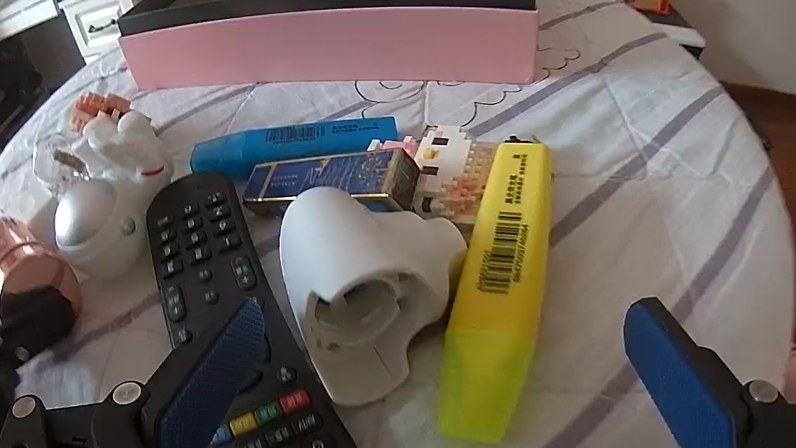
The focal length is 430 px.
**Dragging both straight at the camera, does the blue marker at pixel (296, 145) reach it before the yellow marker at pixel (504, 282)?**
no

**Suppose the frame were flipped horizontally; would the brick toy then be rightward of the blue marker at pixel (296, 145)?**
no

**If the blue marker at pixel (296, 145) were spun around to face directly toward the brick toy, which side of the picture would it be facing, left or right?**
right

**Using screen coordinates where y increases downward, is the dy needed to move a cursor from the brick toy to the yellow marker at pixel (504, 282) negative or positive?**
positive

